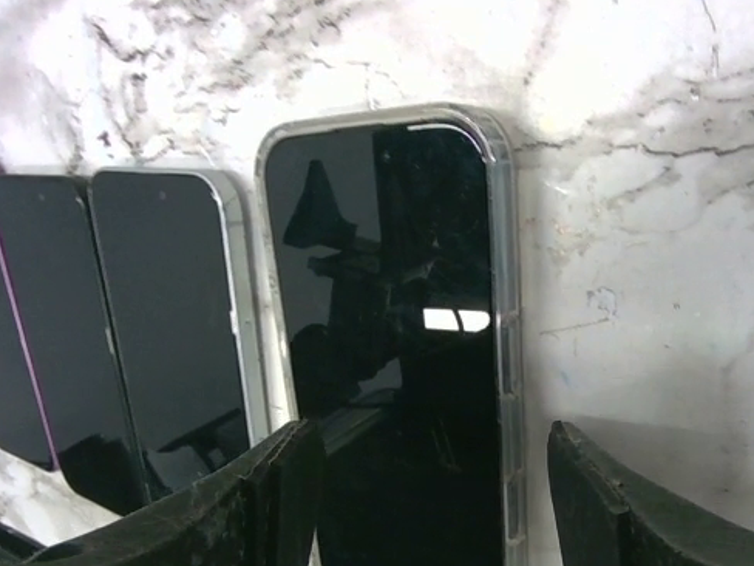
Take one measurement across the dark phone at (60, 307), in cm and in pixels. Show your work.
Physical size ≈ 14.4 cm
Endpoints: (34, 177), (101, 504)
Apparent size = sqrt((101 - 34)^2 + (504 - 177)^2) = 334 px
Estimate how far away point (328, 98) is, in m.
0.16
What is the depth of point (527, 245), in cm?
14.4
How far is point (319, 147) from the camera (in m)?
0.15
